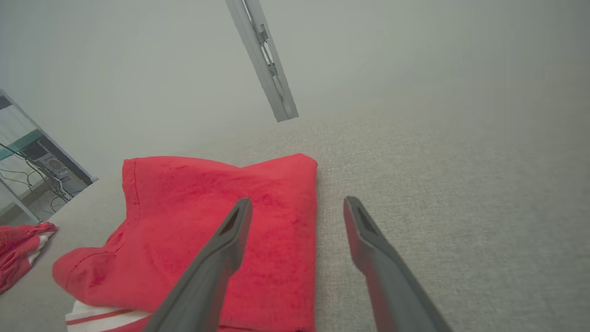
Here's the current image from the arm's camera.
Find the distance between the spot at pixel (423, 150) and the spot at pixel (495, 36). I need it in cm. Estimated: 51.3 cm.
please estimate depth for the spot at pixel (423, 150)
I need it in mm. Estimated at 210 mm.
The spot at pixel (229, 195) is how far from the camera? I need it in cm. Close to 20.5 cm.
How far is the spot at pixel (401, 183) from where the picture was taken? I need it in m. The spot at pixel (401, 183) sits about 0.188 m away.
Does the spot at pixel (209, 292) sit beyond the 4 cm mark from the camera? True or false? true
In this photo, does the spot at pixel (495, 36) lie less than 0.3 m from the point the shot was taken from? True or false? false
